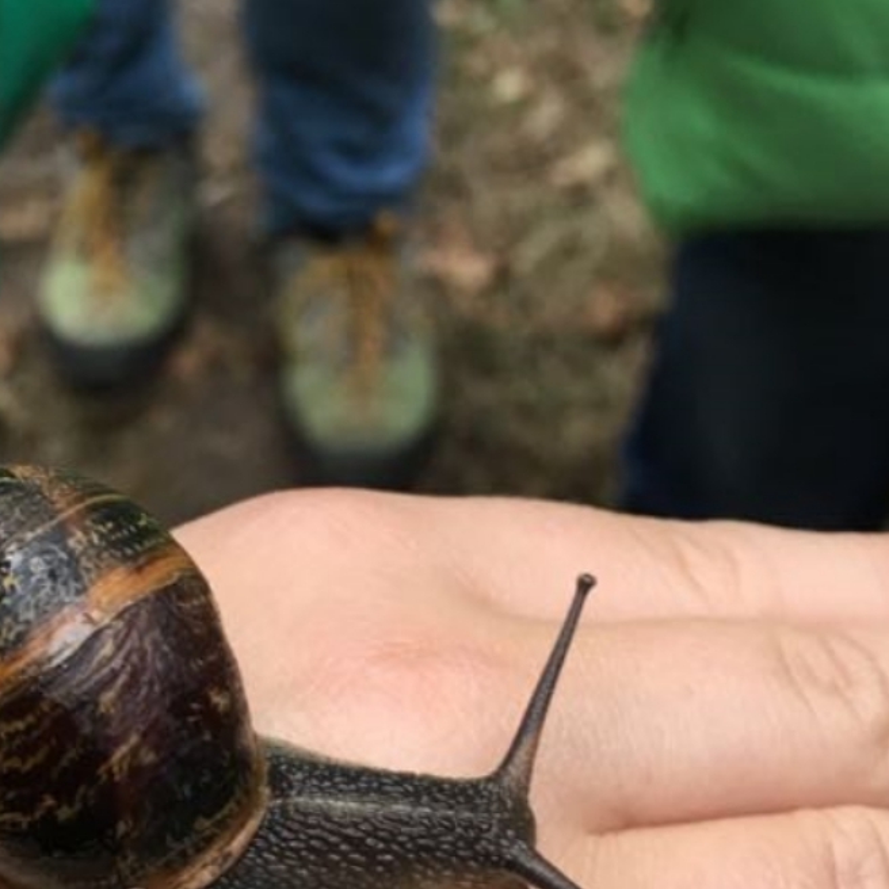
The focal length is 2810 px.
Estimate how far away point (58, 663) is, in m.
1.02
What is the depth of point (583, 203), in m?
2.34
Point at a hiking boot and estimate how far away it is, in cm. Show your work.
Pixel: (357, 354)
Edges: (344, 239), (370, 484)
Size in the image = √((370 − 344)² + (484 − 239)²) = 246 px
Real size ≈ 18.9 cm
Distance from the camera = focal length × real size ÷ size in the image = 2810 × 18.9 ÷ 246 = 215.9 cm
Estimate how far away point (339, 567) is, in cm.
113.3
